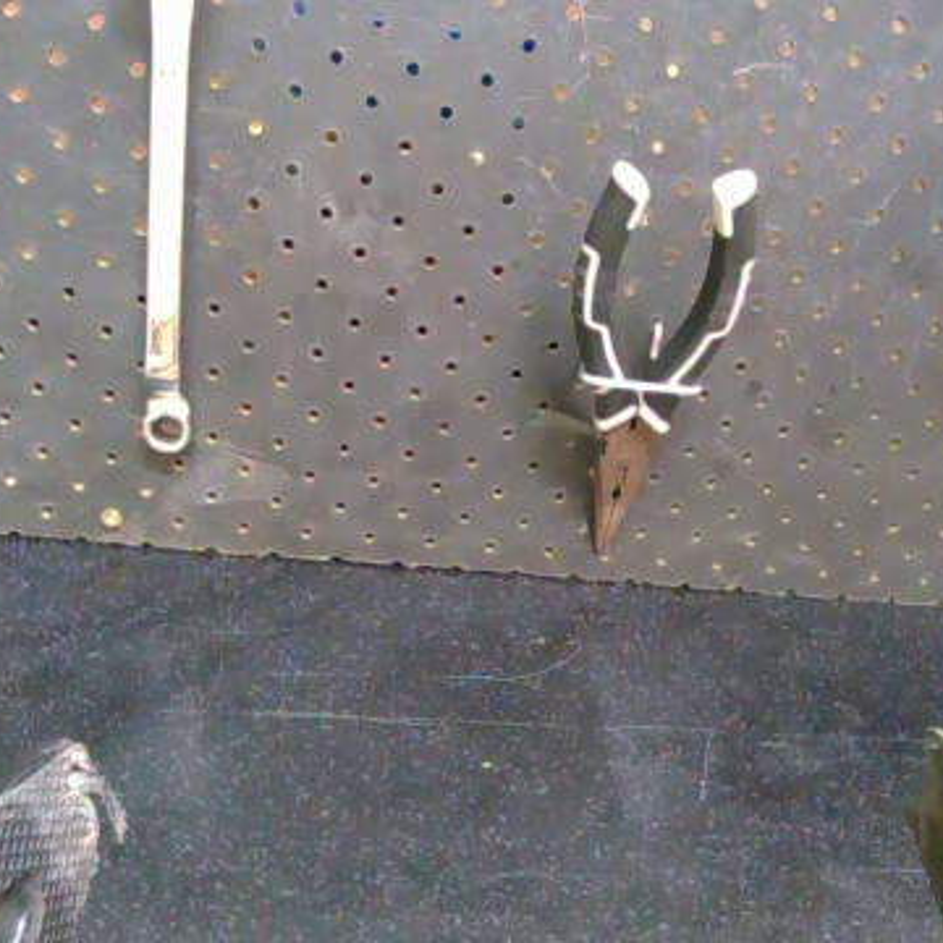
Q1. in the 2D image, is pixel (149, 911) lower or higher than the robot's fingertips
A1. Lower

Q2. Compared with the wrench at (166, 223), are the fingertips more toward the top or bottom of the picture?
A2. Bottom

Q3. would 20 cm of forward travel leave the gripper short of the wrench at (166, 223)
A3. Yes

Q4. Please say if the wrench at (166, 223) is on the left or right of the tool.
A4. Left

